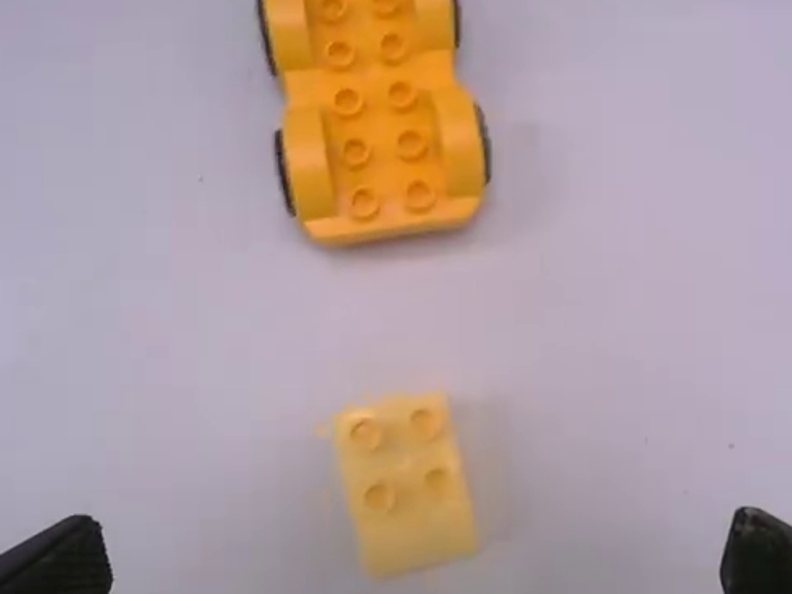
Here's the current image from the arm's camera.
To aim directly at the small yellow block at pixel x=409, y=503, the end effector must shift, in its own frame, down.
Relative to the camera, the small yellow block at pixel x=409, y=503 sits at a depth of 7 inches.
